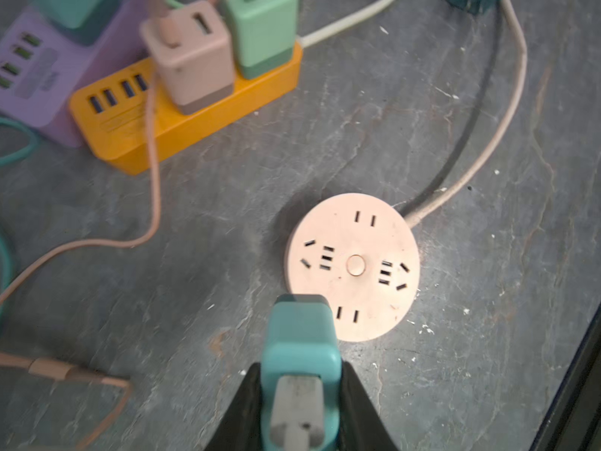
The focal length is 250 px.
Input: Need to know the nearer one: the round peach socket seen at 353,265 or the teal plug seen at 300,343.
Output: The teal plug sits closer.
Input: Who is nearer to the camera, point 329,341 or point 123,95?
Output: Point 329,341 is closer to the camera.
Input: Which of these two is further from the camera: point 582,410, point 11,371?
Output: The more distant is point 582,410.
